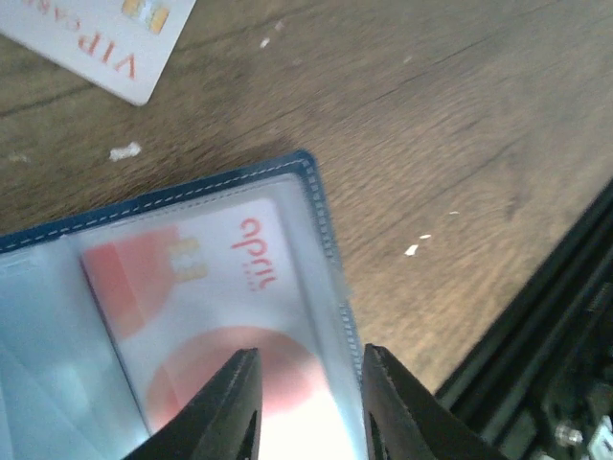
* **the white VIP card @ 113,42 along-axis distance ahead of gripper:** 0.05 m
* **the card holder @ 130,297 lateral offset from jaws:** left 0.05 m
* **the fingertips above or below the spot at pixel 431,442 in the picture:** above
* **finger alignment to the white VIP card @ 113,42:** left 0.06 m, then up 0.08 m
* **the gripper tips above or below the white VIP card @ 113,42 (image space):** below
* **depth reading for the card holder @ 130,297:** 0.10 m
